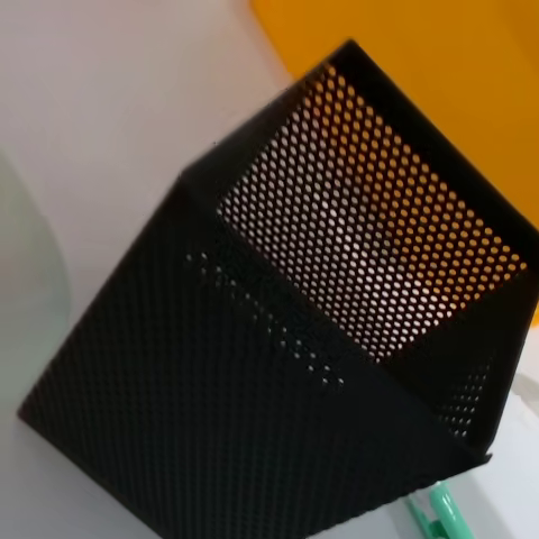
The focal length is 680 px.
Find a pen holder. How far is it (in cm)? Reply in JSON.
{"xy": [293, 358], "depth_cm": 12.4}
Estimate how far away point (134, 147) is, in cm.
25.2
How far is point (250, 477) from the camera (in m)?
0.153
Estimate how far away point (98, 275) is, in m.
0.218
